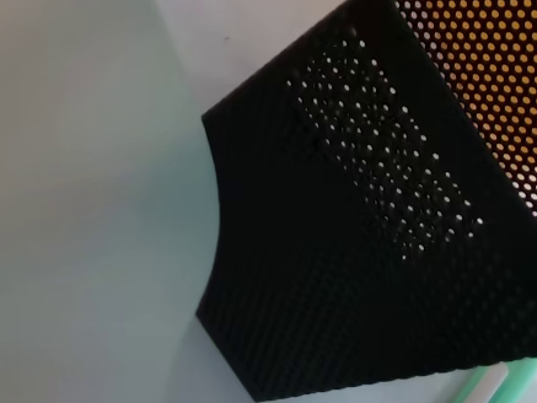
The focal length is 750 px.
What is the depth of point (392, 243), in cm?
14.3
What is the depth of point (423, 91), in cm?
12.4
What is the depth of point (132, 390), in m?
0.186
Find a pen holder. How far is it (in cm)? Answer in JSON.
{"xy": [440, 207], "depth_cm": 13.2}
